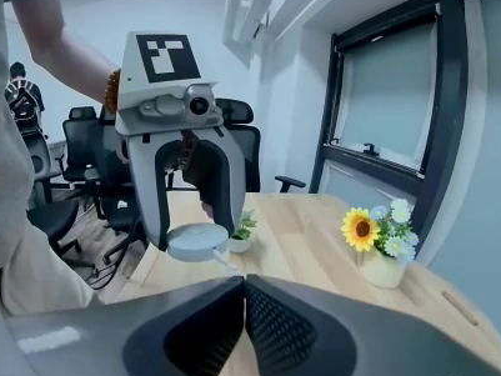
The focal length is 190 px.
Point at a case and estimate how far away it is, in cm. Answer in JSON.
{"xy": [195, 239], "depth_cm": 14.0}
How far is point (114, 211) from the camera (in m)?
1.113
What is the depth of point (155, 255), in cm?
39.4
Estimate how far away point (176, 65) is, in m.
0.141
